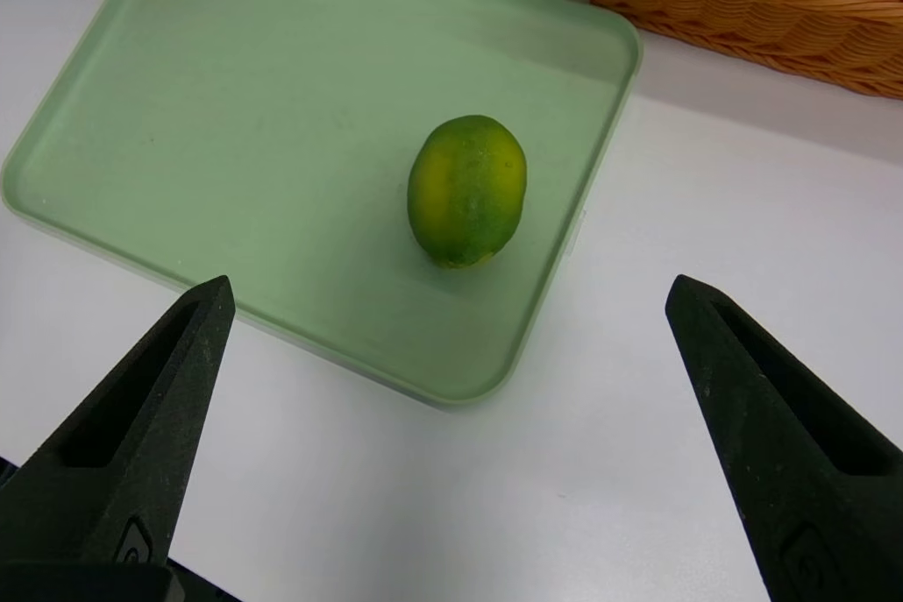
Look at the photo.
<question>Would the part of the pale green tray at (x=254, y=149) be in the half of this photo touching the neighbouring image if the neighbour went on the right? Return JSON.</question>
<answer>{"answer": "no"}</answer>
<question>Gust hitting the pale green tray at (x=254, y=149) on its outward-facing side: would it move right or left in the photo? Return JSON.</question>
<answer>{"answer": "right"}</answer>
